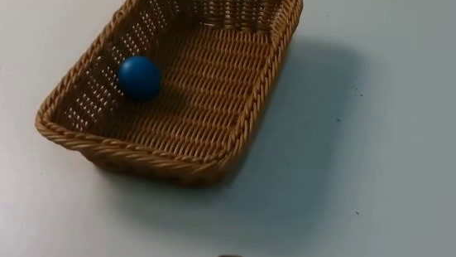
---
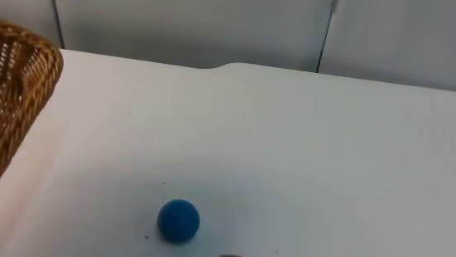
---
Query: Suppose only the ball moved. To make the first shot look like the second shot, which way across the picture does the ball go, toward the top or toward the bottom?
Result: toward the bottom
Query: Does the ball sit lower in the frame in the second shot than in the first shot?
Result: yes
